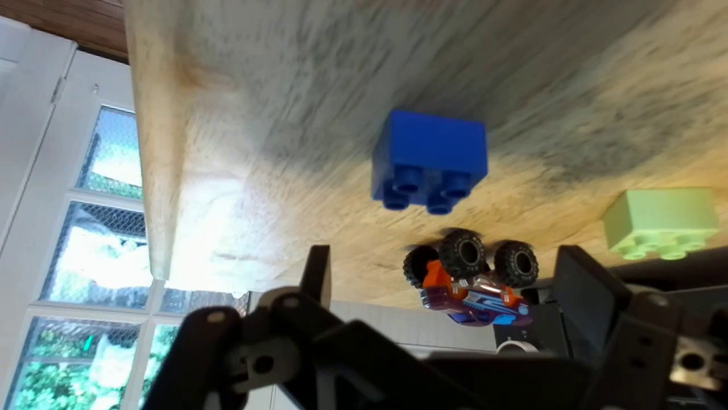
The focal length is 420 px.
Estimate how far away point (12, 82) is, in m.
1.349
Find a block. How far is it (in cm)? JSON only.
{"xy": [438, 142], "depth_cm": 13.2}
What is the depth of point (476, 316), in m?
0.247
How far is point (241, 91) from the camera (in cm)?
12.9
